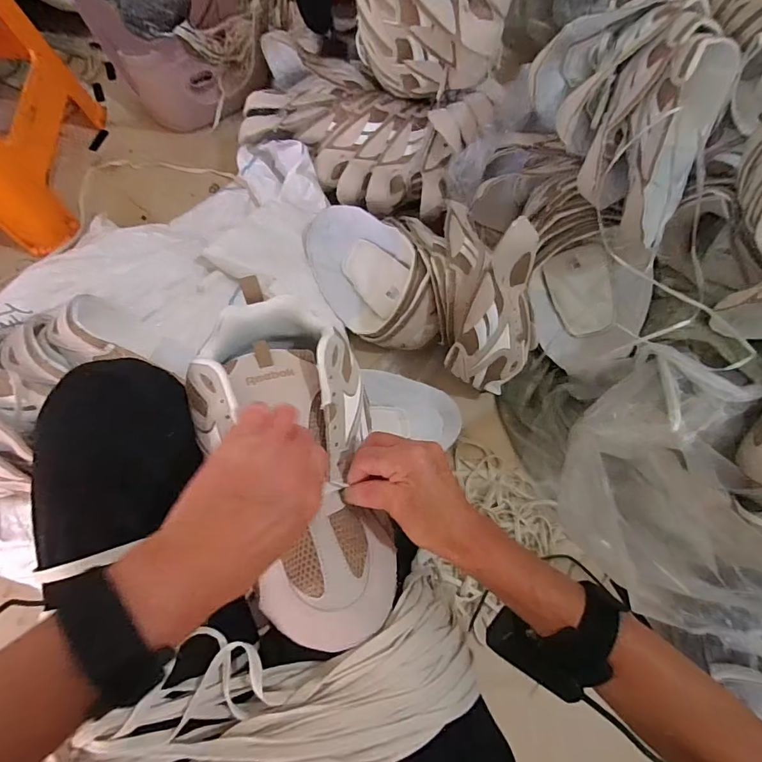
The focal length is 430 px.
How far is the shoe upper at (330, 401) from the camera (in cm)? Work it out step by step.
Edges: (247, 277), (340, 652)
Physical span: about 29.7 cm
Span in pixels = sqrt((340 - 247)^2 + (652 - 277)^2) = 386 px
Distance = focal length * physical span / span in pixels = 430 * 29.7 / 386 = 33.1 cm
